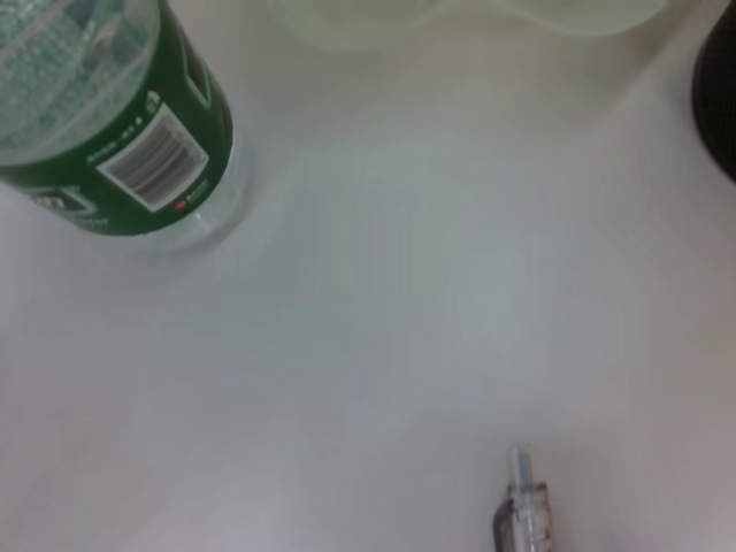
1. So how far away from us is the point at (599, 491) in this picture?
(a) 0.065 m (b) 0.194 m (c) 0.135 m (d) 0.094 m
(b) 0.194 m
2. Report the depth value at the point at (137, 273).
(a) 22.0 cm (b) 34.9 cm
(a) 22.0 cm
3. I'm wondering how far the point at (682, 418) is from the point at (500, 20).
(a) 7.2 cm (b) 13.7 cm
(b) 13.7 cm
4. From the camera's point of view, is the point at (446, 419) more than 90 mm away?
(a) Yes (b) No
(a) Yes
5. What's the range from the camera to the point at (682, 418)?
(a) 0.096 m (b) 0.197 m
(b) 0.197 m
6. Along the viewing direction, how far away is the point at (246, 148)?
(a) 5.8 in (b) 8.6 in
(b) 8.6 in
